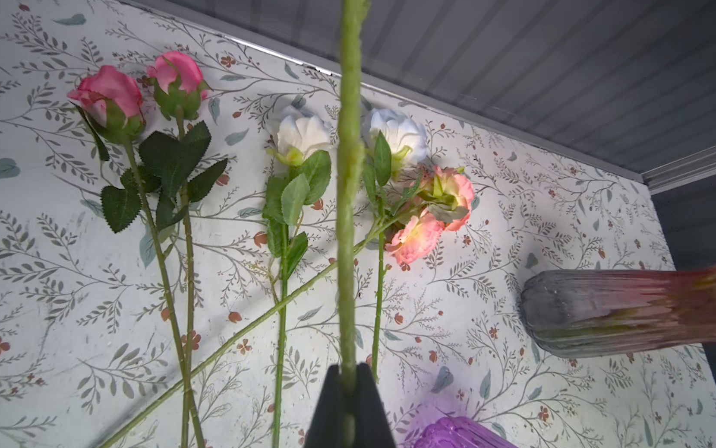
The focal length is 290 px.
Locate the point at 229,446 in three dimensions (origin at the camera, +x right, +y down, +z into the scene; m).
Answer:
(-0.107, 0.173, 0.243)

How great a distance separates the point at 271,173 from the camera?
1.066 ft

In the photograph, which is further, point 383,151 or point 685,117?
point 685,117

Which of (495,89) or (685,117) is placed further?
(685,117)

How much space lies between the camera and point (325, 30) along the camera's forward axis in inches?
15.56

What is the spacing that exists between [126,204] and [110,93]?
0.088 metres

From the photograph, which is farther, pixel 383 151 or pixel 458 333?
pixel 458 333

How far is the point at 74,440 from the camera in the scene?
8.19 inches

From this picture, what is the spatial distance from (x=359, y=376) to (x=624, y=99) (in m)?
0.641

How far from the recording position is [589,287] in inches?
13.28

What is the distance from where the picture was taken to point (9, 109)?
24.6cm

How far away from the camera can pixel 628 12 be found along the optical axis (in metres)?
0.364

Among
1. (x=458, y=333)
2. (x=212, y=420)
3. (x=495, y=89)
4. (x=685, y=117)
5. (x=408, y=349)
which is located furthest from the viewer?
(x=685, y=117)

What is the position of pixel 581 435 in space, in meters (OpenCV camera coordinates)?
(0.282, 0.250, 0.386)

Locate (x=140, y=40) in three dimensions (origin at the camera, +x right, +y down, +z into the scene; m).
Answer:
(-0.244, -0.192, 0.310)

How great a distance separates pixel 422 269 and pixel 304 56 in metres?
0.319

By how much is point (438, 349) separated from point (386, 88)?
13.59 inches

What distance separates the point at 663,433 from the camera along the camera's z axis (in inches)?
17.47

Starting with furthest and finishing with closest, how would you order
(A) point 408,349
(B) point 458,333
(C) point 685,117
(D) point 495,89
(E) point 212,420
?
(C) point 685,117 > (D) point 495,89 > (B) point 458,333 > (A) point 408,349 > (E) point 212,420

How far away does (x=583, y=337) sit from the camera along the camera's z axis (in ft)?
1.110

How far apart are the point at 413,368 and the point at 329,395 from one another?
0.905 ft

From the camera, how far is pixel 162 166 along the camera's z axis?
259 millimetres

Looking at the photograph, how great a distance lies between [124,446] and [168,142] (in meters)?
0.237
